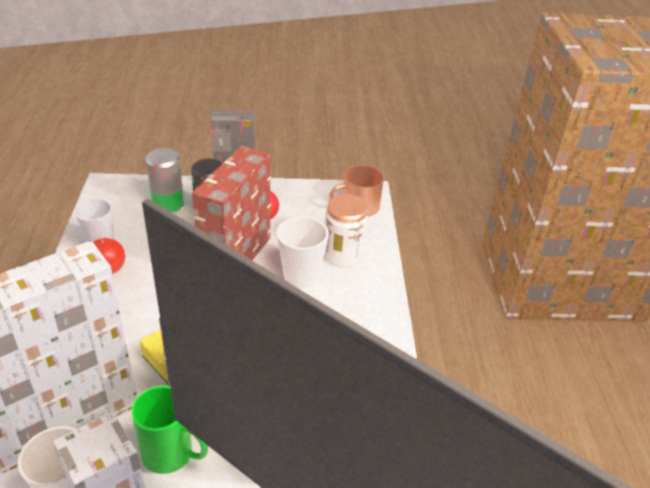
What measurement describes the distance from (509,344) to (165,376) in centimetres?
142.1

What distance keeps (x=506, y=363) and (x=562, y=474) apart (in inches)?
68.55

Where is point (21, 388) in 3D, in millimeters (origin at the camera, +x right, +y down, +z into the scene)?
(-389, 186, 874)

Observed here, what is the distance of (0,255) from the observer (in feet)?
7.88

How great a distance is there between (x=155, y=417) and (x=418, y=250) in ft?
5.53

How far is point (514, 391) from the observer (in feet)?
6.71

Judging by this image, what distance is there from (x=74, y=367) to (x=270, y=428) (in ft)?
1.16

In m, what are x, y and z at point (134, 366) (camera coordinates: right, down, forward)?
(-0.306, 0.196, 1.092)

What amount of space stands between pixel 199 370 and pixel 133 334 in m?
0.45

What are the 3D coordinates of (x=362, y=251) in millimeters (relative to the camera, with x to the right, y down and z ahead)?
(71, 14, 1291)

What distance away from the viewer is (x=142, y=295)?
3.988ft

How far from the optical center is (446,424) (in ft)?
1.66

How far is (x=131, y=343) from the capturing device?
3.705 feet

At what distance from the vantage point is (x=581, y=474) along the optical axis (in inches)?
17.42

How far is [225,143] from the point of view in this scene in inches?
54.43

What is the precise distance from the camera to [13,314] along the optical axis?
0.80m

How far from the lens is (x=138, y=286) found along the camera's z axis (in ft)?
4.04

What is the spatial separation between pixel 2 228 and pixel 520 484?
96.00 inches
